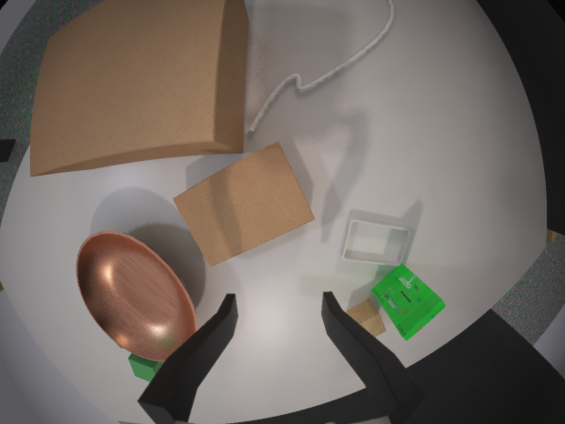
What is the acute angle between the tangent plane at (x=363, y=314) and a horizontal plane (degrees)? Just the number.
90
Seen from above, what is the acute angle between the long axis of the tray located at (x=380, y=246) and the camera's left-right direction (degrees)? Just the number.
8
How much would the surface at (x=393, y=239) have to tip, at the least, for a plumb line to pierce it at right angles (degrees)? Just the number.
0
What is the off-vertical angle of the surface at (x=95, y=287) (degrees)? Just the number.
43
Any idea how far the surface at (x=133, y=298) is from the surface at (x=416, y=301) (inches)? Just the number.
12
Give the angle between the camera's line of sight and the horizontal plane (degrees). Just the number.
79
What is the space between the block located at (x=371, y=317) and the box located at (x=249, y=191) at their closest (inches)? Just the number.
5
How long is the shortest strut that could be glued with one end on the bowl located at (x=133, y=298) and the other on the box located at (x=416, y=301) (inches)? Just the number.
7
